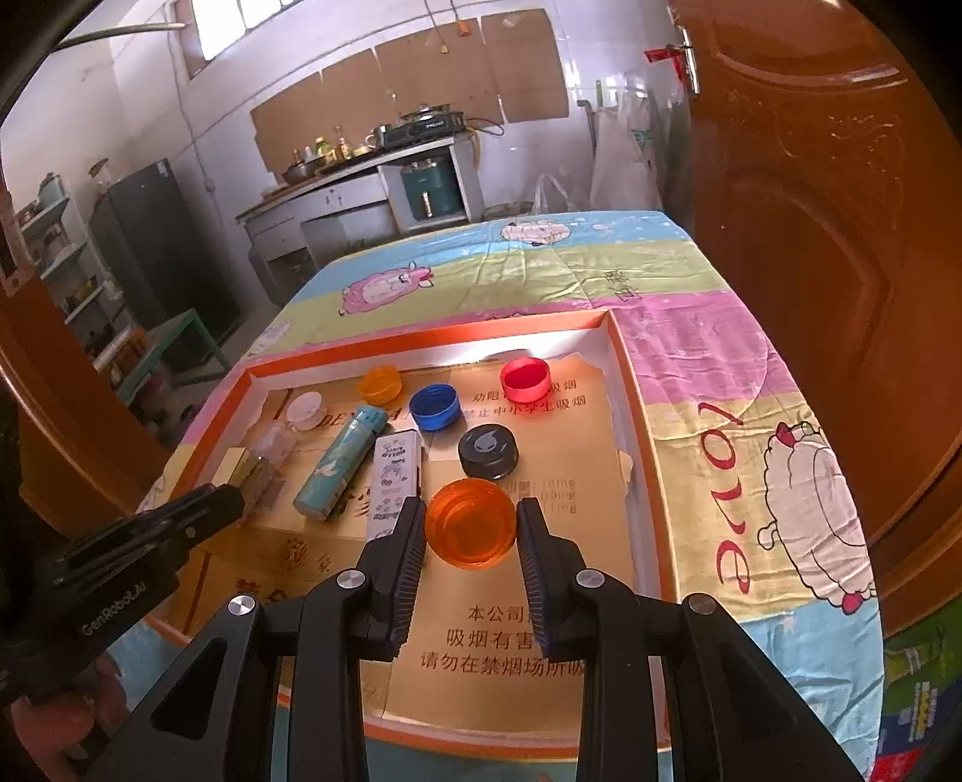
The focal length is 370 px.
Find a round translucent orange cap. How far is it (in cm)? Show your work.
Location: (469, 522)
Edges: (470, 477), (470, 568)
Span in pixels = 568 - 477 = 91 px
Real span ≈ 3.0 cm
Distance = focal length * real span / span in pixels = 370 * 3.0 / 91 = 12.2 cm
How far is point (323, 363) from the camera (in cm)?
27.3
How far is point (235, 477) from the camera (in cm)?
16.8
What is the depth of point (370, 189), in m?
1.368
